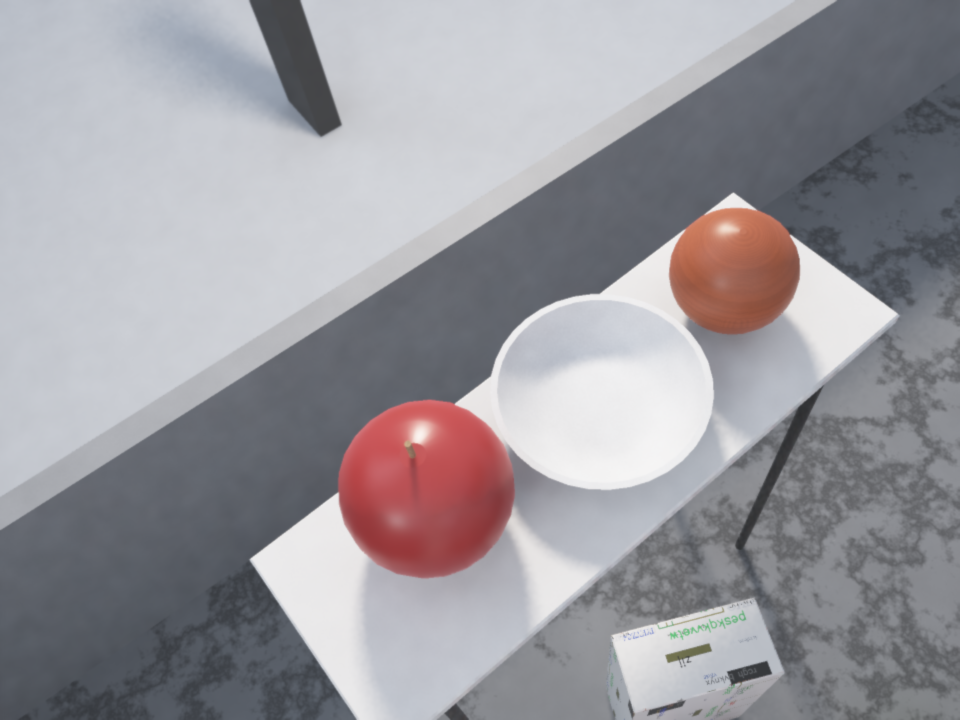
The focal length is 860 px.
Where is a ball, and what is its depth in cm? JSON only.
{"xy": [734, 270], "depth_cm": 36.1}
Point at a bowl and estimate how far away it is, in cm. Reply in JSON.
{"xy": [601, 391], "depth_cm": 39.3}
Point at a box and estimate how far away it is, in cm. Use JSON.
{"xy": [693, 666], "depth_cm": 46.6}
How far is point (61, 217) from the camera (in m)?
1.986
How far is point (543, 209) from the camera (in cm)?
59.7
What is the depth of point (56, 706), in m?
0.655
